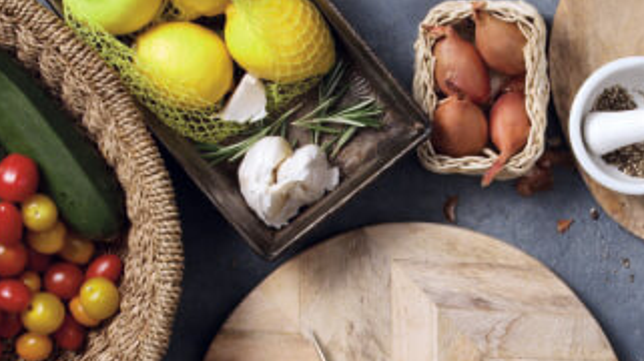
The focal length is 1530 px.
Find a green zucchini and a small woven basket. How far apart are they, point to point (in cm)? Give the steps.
Green zucchini: at (19, 117), depth ≈ 112.2 cm
Small woven basket: at (532, 83), depth ≈ 117.0 cm
Gap in the image plane ≈ 38.1 cm
Depth gap = 117.0 - 112.2 = 4.8 cm
Distance = √(gap in the image plane² + depth gap²) = √(38.1² + 4.8²) = 38.4 cm
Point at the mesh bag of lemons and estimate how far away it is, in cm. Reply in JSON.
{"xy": [195, 9], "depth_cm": 114.2}
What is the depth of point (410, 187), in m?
1.238
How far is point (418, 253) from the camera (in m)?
1.207
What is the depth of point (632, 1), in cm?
122.1
